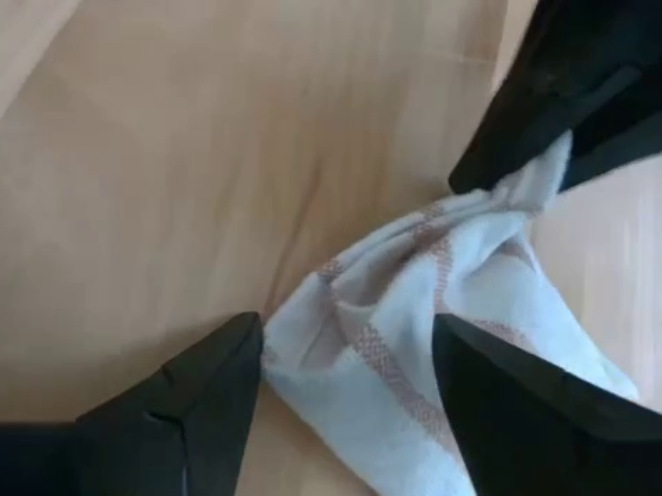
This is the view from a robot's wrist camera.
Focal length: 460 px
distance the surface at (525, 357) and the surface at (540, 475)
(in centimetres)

2.1 cm.

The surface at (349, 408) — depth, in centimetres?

10.4 cm.

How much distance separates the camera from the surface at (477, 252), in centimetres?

12.4 cm.

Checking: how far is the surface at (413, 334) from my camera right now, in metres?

0.109 m.

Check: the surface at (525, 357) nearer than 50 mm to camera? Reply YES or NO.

NO.

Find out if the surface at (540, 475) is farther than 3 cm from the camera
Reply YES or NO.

YES.

